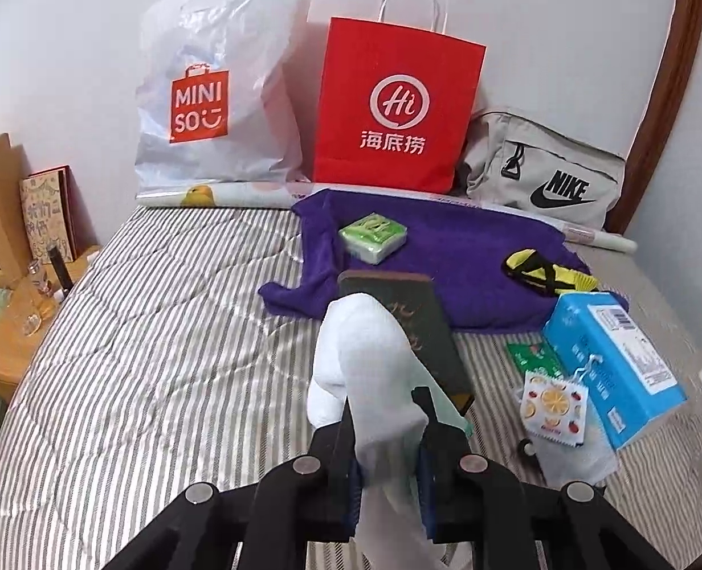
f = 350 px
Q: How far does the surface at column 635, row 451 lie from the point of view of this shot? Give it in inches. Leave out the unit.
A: 8.6
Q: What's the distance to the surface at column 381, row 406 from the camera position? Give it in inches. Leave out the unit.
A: 3.6
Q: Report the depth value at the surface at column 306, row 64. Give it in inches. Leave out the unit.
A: 17.8
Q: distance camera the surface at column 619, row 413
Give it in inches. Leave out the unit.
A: 8.6
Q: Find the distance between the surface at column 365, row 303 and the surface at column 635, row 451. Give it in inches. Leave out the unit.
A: 12.2
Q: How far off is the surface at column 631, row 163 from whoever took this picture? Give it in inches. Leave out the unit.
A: 23.6
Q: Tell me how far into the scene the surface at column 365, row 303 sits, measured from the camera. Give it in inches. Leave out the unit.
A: 4.9
